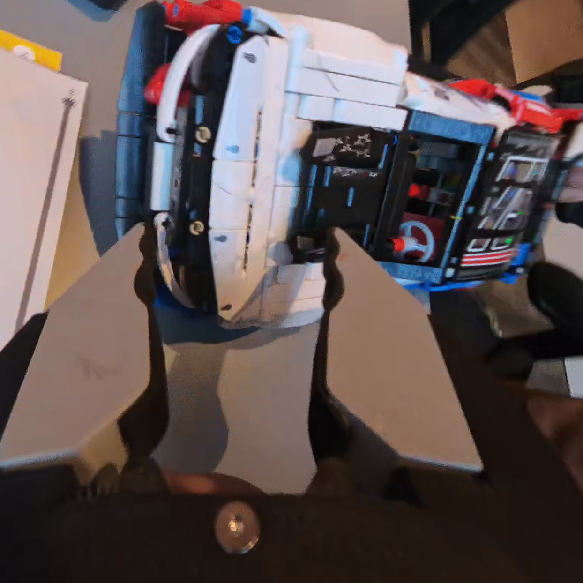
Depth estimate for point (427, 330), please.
9.2cm
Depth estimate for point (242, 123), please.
12.0cm
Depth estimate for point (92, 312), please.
8.5cm
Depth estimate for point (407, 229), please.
18.6cm
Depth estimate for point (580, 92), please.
30.8cm
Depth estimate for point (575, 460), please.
35.9cm
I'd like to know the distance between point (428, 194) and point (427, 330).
11.5cm
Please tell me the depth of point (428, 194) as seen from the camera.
18.7cm
